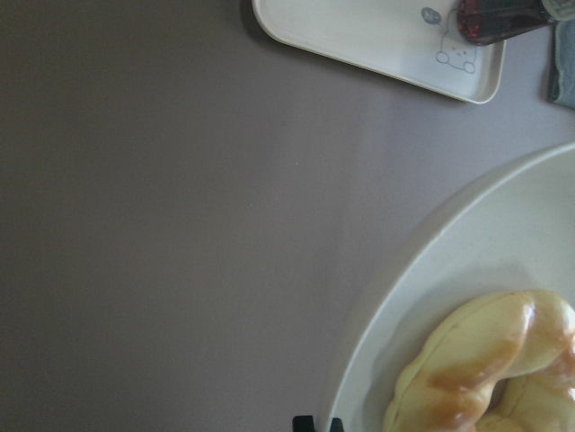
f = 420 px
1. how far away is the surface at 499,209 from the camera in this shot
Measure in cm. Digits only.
17.7
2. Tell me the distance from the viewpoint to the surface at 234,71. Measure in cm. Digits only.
37.4
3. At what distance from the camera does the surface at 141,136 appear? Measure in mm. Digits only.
344
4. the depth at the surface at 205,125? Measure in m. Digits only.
0.366
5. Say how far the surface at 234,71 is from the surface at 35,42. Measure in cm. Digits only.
15.4
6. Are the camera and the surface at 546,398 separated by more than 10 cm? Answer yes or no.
Yes.
